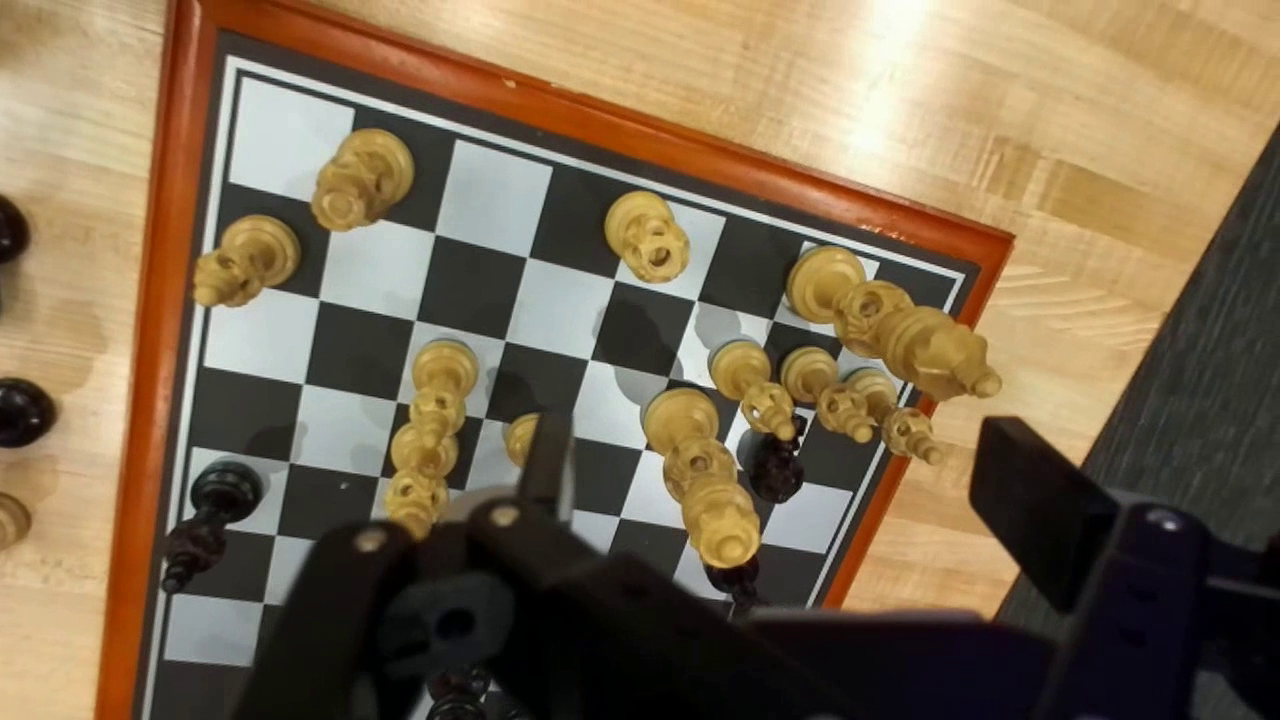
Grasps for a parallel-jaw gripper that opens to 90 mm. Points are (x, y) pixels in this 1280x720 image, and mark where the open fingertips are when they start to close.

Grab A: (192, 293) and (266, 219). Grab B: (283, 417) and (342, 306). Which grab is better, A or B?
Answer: A

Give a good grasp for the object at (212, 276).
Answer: [[189, 290], [301, 249]]

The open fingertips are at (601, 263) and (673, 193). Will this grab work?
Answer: Yes

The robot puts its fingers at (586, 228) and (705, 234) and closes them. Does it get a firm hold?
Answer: Yes

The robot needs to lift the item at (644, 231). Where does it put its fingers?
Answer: [[602, 274], [691, 201]]

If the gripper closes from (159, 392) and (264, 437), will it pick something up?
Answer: No

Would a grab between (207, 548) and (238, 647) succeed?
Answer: No

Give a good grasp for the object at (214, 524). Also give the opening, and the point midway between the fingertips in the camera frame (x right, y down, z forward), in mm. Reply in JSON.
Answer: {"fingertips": [[146, 546], [261, 512]], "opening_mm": 47, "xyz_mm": [-176, 68, 296]}

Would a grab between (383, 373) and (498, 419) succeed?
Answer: Yes

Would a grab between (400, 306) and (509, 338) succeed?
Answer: No

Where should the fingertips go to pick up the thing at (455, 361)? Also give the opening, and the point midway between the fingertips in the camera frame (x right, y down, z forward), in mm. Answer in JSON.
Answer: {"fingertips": [[424, 458], [457, 331]], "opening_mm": 58, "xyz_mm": [-80, 15, 294]}

